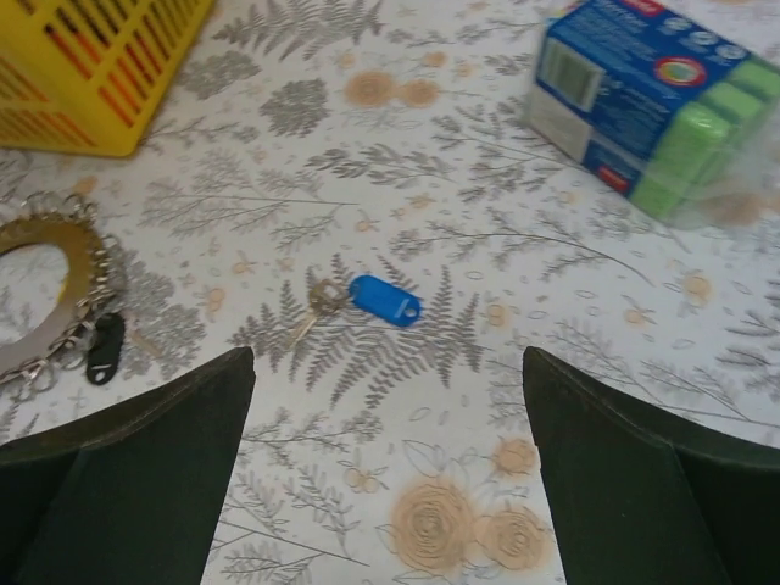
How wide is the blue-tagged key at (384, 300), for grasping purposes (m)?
0.022 meters.
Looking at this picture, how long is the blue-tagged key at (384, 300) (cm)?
5.0 centimeters.
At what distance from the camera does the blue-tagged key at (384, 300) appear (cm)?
29.5 centimeters.
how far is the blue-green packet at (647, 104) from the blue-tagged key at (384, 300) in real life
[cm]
17.9 centimeters.
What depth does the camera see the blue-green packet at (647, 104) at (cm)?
24.9 centimeters.
